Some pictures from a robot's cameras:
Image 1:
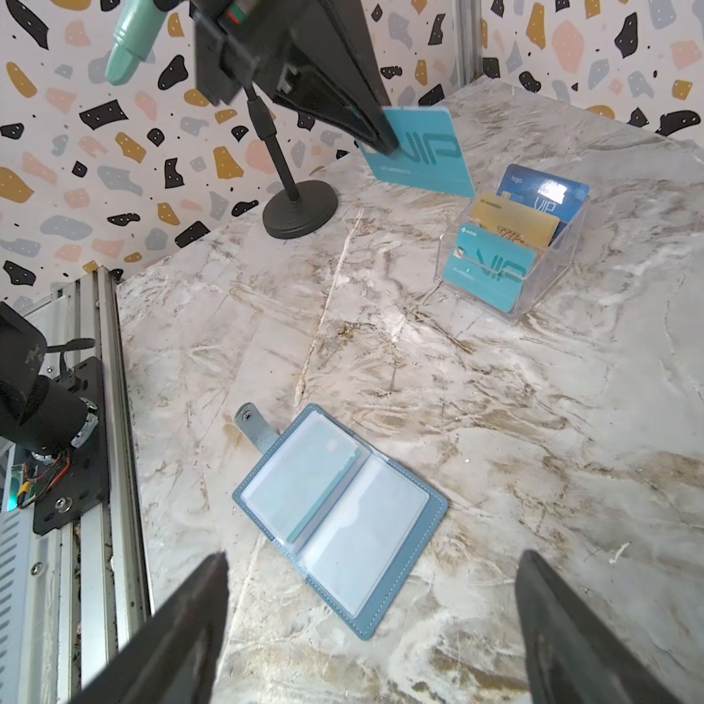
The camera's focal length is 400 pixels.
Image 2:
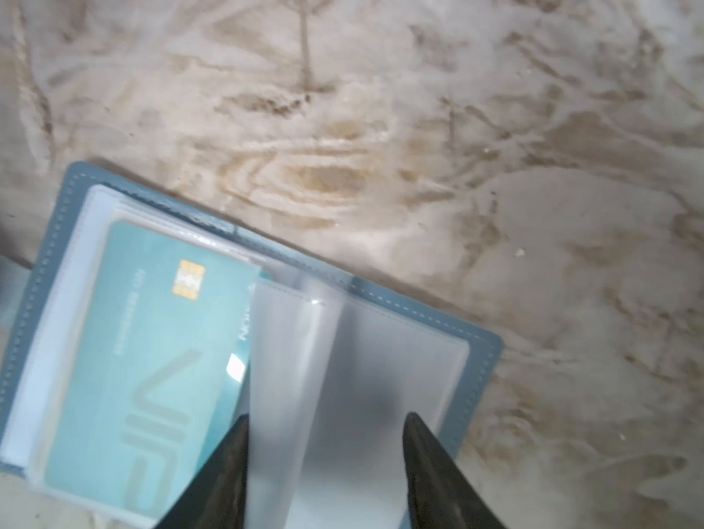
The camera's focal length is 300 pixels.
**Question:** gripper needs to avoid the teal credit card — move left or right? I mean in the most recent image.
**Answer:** Right

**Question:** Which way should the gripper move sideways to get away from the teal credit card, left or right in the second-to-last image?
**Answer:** Left

